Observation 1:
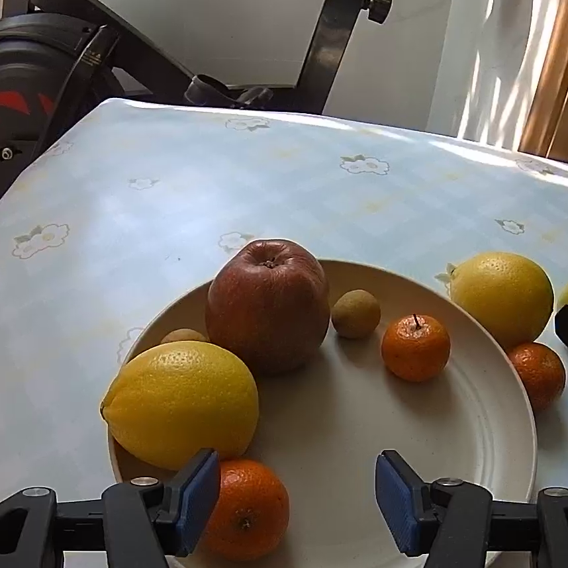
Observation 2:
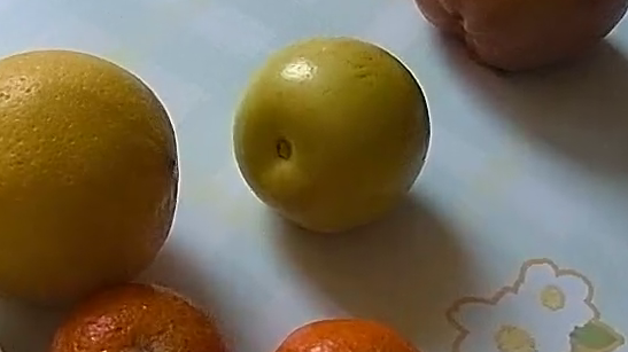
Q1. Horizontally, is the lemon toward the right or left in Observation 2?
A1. Left

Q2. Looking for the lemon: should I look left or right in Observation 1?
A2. Left

